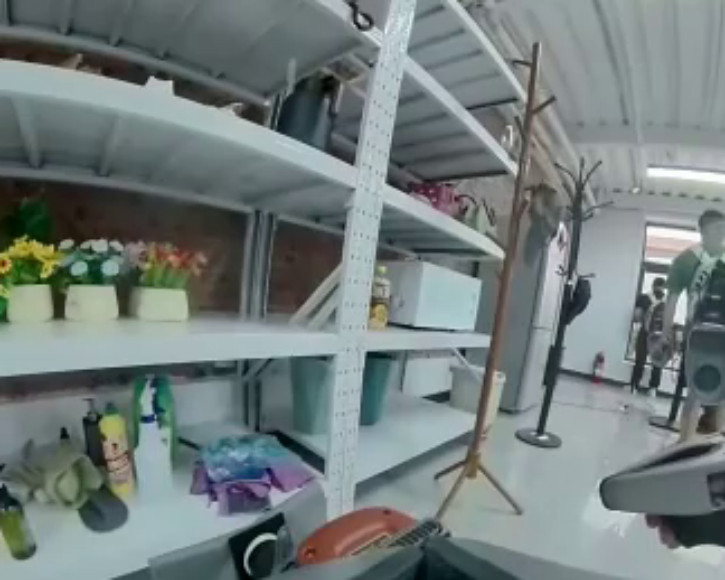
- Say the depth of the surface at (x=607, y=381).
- Roughly 400.0 cm.
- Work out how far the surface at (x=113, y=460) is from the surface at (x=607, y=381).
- My estimate is 540.5 cm.
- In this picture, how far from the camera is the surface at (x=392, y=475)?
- 124.7 cm.
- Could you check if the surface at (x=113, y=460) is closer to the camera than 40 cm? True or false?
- False
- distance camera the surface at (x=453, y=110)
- Roughly 115.5 cm from the viewpoint.
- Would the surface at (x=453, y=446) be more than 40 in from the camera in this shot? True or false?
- True
